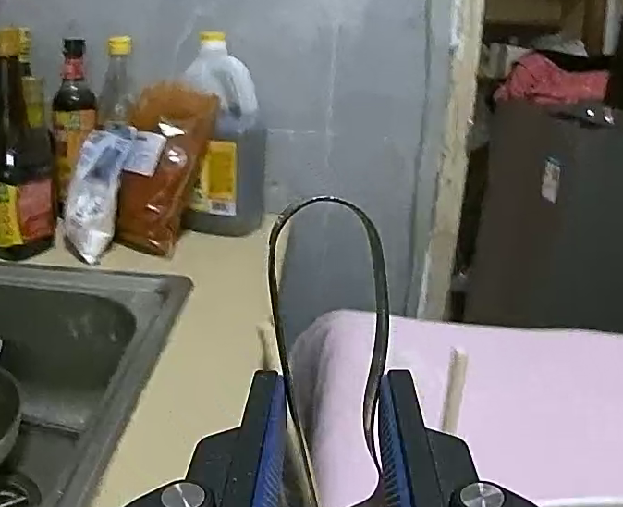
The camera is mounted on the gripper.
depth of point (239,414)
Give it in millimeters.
401 millimeters

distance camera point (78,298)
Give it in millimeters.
567 millimeters

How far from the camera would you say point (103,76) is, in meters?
0.737 meters

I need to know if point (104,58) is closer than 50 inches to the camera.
Yes

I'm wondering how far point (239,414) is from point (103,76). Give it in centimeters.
55.2 centimeters

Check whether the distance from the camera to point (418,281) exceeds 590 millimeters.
Yes

